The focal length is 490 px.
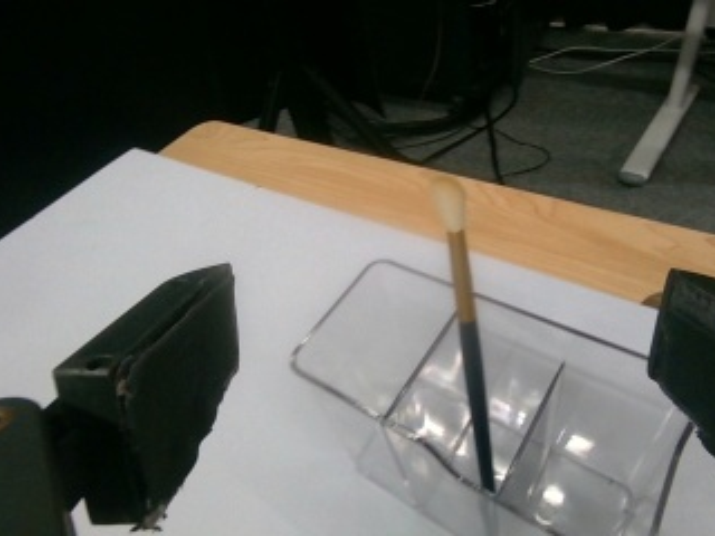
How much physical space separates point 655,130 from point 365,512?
1.444 m

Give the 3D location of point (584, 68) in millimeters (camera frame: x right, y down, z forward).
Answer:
(816, -720, 1681)

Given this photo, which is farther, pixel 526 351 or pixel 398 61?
pixel 398 61

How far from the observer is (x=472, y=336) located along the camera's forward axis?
0.601ft

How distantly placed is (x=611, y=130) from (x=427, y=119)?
57.9 centimetres

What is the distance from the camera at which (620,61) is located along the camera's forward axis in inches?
65.22

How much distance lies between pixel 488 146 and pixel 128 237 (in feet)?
4.183

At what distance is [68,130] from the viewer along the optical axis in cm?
106.3

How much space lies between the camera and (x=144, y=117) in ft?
3.957

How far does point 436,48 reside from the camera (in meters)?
1.436

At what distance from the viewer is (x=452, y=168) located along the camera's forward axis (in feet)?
4.795

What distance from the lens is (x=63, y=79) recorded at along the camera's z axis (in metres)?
1.030

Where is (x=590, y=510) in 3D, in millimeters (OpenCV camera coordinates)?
(106, 110, 212)

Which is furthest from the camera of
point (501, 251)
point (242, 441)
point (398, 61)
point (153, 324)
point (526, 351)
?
point (398, 61)

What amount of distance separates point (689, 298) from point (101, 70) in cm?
125.9

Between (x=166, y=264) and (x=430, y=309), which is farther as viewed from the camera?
(x=166, y=264)

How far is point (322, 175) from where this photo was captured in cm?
48.1
